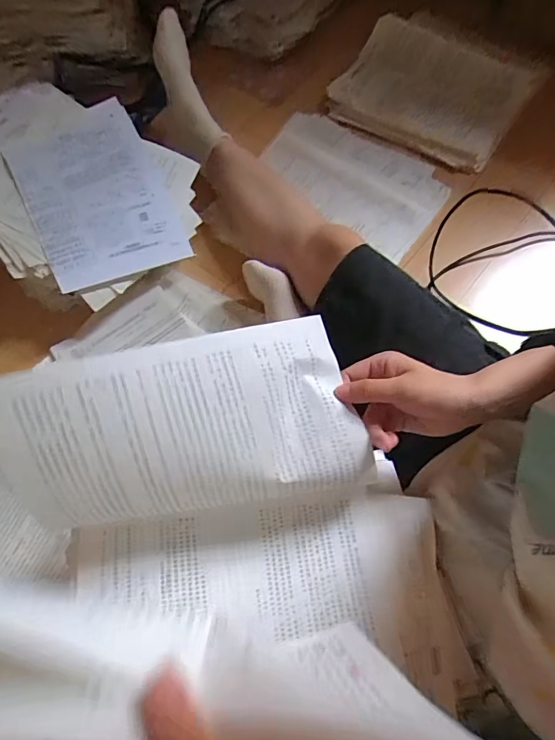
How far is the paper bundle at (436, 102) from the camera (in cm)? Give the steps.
Endpoints: (358, 54), (514, 121)
True size ≈ 29.5 cm
Size in the image = √((514 − 358)² + (121 − 54)²) = 170 px
Focal length ≈ 420 px
Distance = focal length × true size ÷ size in the image = 420 × 29.5 ÷ 170 = 72.9 cm
